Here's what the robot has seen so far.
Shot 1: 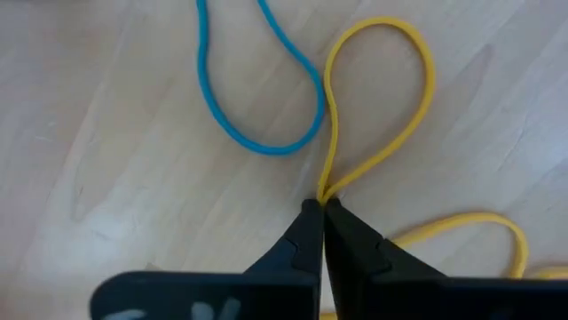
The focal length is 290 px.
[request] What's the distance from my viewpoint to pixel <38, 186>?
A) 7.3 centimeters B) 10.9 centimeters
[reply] B
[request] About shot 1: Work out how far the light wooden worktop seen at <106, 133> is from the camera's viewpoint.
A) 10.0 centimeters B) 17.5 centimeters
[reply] A
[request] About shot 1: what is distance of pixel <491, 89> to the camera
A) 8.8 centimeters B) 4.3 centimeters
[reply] A
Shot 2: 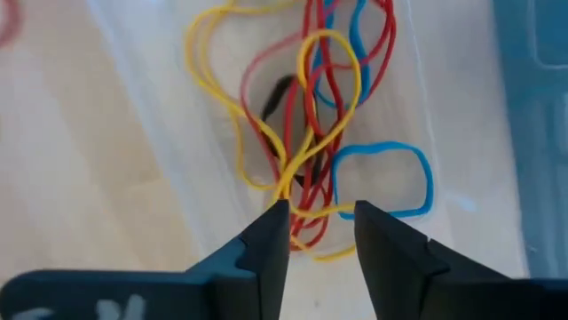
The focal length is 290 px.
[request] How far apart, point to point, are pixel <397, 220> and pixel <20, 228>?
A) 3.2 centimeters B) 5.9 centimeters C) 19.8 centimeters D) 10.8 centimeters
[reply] C
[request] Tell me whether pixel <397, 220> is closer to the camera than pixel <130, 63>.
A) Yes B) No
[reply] A
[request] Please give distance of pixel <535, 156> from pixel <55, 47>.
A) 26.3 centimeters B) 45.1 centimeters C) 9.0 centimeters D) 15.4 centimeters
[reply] A
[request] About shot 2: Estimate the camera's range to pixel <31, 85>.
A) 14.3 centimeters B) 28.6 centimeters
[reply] A
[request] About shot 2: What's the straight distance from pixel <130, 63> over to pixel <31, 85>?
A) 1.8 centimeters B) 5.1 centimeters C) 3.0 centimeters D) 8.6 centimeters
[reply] B
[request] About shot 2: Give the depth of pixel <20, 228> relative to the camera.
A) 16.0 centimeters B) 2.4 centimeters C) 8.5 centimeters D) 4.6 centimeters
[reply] A
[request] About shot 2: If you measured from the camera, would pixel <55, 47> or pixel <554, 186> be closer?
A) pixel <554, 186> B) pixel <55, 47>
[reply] B
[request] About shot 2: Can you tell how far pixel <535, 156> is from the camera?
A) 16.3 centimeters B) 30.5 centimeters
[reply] A
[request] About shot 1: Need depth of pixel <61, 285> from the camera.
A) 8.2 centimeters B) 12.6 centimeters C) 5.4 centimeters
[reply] B
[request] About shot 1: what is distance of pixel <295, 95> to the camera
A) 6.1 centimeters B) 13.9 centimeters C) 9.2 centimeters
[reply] C
